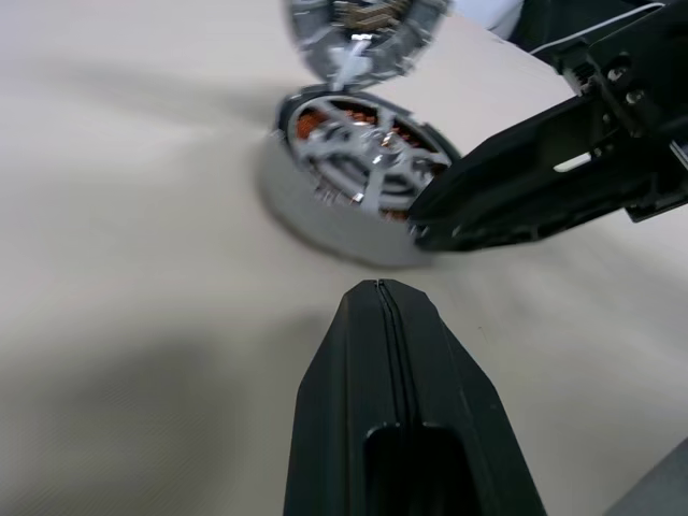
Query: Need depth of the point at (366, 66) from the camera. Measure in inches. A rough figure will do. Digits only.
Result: 8
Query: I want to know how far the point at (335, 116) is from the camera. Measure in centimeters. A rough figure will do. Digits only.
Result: 19
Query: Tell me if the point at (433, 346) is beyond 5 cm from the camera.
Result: Yes.
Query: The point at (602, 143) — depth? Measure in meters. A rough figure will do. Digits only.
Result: 0.13
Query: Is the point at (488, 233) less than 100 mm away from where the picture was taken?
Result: No.
